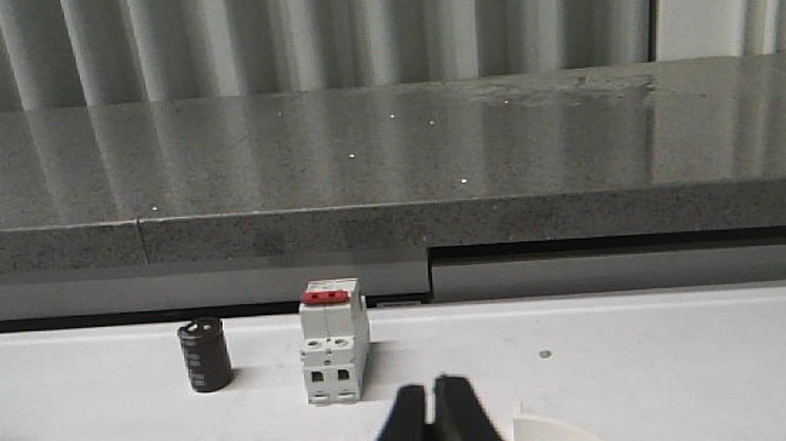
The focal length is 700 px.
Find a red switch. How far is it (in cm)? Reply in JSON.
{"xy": [313, 296], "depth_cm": 47.1}
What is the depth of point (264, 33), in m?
1.129
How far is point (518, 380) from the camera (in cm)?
48.7
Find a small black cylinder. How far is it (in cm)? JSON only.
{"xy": [201, 338], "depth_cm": 49.3}
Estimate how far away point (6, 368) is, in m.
0.566
